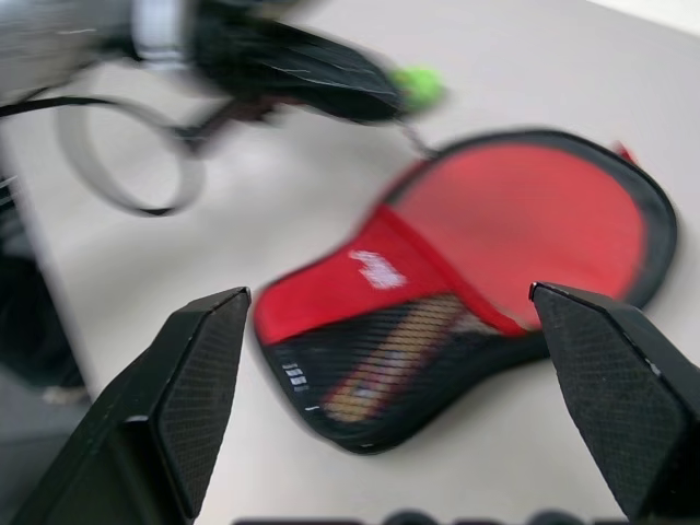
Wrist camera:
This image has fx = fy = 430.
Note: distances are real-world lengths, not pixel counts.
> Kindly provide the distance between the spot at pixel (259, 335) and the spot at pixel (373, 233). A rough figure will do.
About 10 cm, straight-line.
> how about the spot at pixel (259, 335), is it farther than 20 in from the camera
No
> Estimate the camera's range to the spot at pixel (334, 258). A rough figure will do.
29 cm or so.
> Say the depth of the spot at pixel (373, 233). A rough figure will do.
That's 30 cm.
